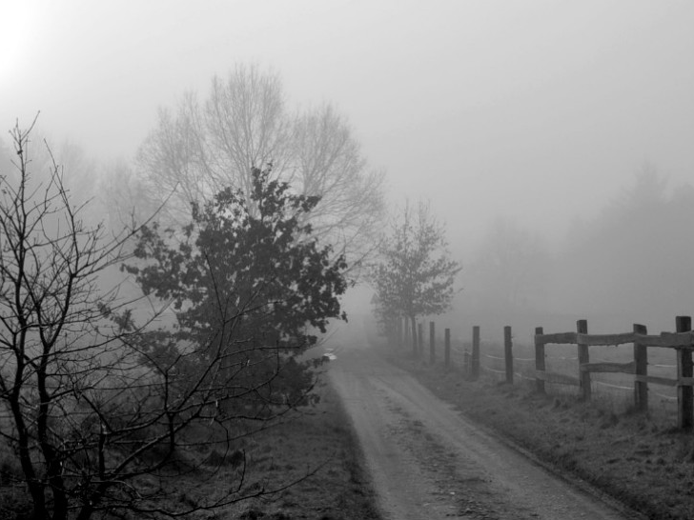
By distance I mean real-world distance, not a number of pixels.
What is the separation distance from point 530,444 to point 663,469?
3.22m

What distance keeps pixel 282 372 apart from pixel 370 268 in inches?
851

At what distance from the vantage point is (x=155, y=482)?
8860mm

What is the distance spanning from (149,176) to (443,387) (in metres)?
17.0

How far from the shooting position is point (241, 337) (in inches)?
536

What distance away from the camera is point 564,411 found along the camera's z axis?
584 inches

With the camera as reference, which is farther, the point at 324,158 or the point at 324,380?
the point at 324,158

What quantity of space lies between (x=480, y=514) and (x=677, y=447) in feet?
12.1

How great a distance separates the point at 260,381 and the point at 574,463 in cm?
584

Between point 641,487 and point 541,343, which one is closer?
point 641,487

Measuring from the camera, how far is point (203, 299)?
14.5 meters

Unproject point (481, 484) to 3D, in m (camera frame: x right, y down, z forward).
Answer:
(1.78, 2.97, 9.87)

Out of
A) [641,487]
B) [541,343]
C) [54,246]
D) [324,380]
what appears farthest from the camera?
[324,380]

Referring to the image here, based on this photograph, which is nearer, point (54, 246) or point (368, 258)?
point (54, 246)

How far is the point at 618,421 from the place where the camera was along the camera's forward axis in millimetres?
12723

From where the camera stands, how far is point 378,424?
610 inches

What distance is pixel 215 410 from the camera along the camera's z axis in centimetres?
488

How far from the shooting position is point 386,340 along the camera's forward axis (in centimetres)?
4433

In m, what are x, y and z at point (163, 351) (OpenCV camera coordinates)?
(-3.11, 1.56, 12.40)

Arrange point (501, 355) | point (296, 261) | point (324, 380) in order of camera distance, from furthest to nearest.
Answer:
point (501, 355)
point (324, 380)
point (296, 261)

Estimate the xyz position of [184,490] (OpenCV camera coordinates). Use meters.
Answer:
(-1.96, 2.78, 8.85)

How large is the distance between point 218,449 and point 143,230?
14.5ft

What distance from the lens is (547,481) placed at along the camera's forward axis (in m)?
9.97
